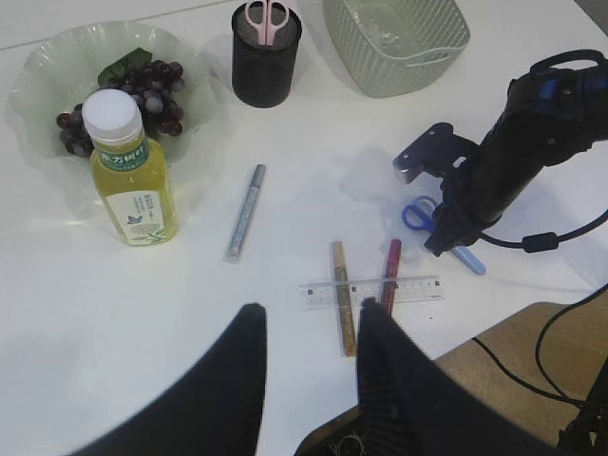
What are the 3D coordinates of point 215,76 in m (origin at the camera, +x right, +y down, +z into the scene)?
(-0.121, -0.184, 0.633)

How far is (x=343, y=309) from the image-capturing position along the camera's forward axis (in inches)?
20.16

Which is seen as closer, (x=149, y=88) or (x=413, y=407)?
(x=413, y=407)

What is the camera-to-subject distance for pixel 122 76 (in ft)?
1.80

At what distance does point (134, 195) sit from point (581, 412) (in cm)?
54.8

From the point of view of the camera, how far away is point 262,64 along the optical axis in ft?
1.80

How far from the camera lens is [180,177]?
56.0cm

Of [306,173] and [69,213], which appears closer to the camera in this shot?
[69,213]

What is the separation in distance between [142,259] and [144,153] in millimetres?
163

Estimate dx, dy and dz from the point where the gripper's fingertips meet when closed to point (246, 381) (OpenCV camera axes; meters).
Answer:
(-0.013, 0.001, -0.031)

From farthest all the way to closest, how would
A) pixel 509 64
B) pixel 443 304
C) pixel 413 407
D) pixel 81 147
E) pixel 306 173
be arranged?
pixel 509 64 > pixel 306 173 > pixel 443 304 > pixel 81 147 > pixel 413 407

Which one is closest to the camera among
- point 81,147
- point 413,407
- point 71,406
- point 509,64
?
point 413,407

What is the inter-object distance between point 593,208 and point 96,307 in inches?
24.80

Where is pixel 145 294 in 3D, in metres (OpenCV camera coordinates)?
(-0.167, 0.086, 0.493)

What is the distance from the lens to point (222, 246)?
530 millimetres

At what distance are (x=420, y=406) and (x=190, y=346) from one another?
440 millimetres

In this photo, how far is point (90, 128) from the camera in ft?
1.13

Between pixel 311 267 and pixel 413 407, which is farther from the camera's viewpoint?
pixel 311 267

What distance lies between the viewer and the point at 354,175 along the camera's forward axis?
23.61 inches

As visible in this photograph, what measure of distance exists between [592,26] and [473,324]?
0.60m

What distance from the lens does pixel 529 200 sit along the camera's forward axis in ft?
2.05

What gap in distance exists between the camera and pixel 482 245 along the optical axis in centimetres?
58.5

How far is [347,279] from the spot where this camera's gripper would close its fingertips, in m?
0.41

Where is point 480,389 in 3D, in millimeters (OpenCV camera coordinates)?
(459, 464, 1232)

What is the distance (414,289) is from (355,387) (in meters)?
0.13

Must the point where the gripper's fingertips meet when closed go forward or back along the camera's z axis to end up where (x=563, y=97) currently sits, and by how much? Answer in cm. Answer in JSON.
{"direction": "forward", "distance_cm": 22.4}

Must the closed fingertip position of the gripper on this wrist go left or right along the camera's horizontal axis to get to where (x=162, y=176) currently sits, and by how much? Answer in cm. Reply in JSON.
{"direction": "left", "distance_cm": 12.8}
